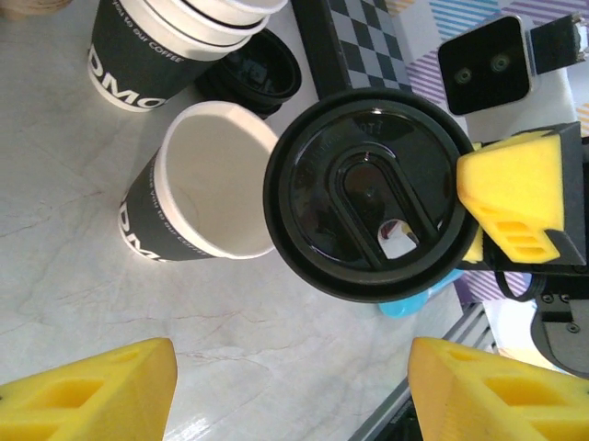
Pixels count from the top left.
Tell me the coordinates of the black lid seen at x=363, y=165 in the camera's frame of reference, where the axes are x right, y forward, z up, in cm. (2.8, 13.9, 2.1)
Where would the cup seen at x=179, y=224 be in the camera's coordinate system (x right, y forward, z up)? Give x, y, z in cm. (-5.4, 17.6, -0.1)
